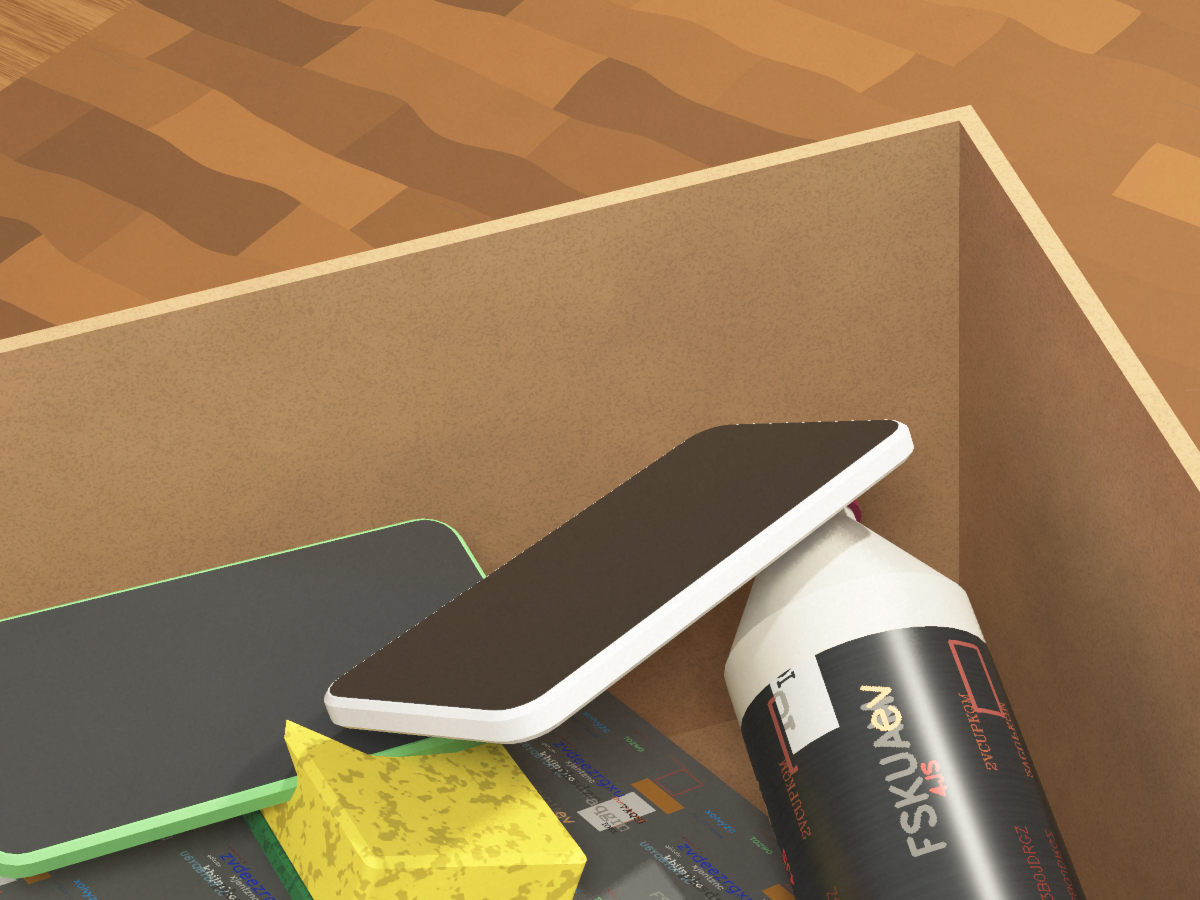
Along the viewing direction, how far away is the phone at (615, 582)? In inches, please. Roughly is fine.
23 inches
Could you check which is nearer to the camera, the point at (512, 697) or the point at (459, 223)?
the point at (512, 697)
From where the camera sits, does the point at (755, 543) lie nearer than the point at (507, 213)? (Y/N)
Y
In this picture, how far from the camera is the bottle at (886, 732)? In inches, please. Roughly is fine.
23 inches
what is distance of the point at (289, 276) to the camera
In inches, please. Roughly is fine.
25 inches
